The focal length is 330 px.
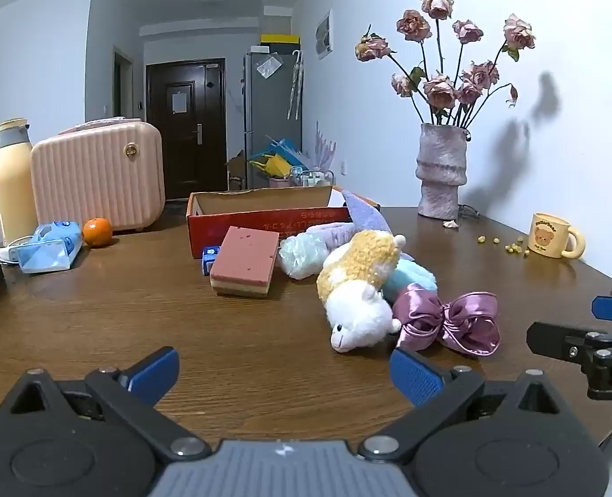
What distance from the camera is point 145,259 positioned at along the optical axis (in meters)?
0.507

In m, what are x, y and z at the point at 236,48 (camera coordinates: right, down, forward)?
(-0.959, -2.952, 4.166)

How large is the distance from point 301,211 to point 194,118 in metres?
4.617

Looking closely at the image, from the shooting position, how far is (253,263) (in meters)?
0.399

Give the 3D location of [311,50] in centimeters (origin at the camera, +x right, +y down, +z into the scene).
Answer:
(7.7, -176.0, 257.4)

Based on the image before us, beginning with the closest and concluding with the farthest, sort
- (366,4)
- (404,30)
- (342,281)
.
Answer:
(342,281)
(404,30)
(366,4)

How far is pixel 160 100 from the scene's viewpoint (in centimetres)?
420.3

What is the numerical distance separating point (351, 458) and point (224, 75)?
5112 millimetres

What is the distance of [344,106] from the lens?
202.0cm

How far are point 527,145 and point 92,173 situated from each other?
3.382 ft

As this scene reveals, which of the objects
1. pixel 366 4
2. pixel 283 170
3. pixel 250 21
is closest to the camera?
pixel 366 4

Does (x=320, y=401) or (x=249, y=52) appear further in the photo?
(x=249, y=52)

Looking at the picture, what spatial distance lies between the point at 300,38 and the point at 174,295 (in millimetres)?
3321

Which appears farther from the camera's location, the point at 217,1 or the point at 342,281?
the point at 217,1

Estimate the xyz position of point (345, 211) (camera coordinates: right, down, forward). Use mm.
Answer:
(67, -63, 556)

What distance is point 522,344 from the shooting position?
0.981ft

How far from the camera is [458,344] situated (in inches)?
11.11

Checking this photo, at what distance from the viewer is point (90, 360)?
0.845 ft

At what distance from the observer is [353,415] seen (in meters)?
0.223

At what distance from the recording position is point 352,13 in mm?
1649

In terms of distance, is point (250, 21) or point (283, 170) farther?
point (250, 21)

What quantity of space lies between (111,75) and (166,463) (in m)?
3.866

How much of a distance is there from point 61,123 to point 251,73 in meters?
1.823
